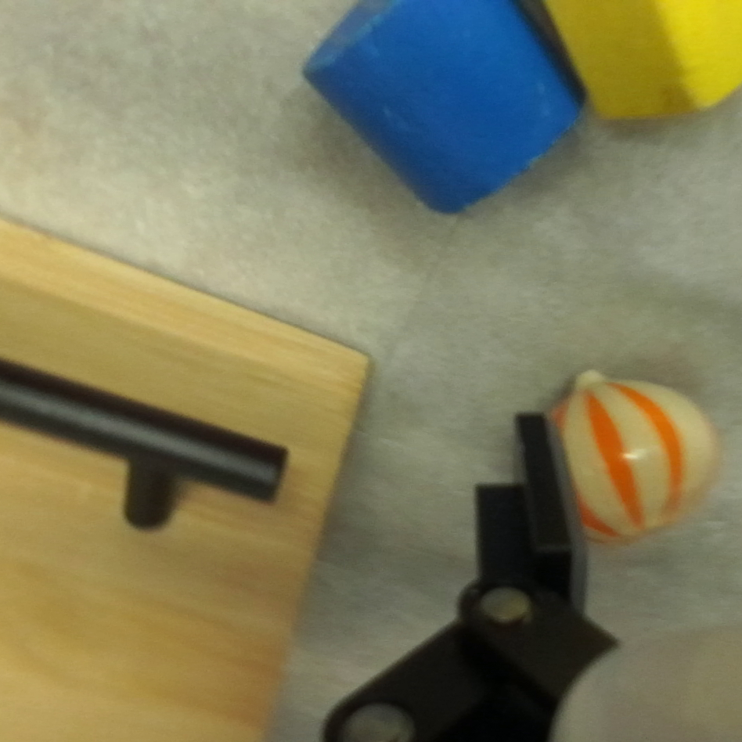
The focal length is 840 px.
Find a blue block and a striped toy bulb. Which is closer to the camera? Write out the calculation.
Blue block: at (439, 74), depth ~ 15.8 cm
Striped toy bulb: at (637, 433), depth ~ 21.9 cm
Compare the depths: 15.8 < 21.9
Closer: blue block
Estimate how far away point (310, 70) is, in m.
0.166
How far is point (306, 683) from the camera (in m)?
0.426
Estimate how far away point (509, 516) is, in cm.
13.0
